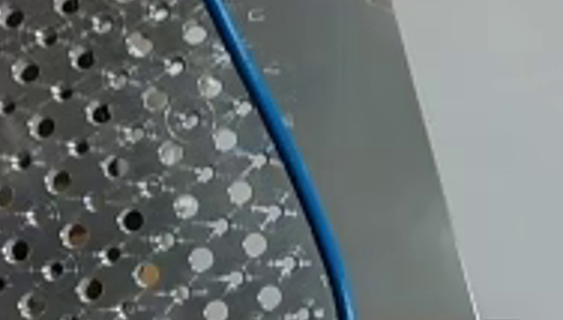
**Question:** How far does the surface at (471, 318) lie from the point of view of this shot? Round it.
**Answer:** Around 33 cm.

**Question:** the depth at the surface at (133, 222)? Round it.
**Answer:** That's 33 cm.

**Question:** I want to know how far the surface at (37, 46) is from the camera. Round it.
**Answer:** Approximately 33 cm.

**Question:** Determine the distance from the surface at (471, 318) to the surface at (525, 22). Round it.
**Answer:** I'd say 12 cm.

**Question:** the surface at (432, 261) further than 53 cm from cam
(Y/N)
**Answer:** N

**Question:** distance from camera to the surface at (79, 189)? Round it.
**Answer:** 32 cm or so.

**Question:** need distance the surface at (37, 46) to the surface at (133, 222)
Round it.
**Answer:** Best guess: 7 cm.

